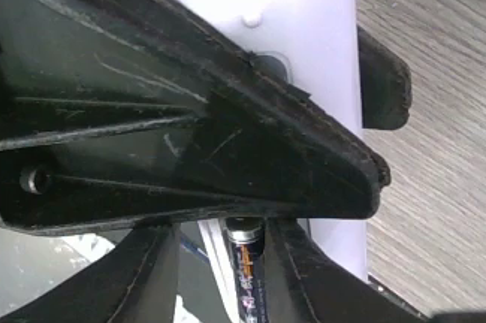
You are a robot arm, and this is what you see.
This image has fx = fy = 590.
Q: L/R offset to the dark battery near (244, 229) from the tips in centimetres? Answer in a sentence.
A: Centering the tool tip on the dark battery near (244, 229) calls for a sideways translation of 0.6 cm to the right.
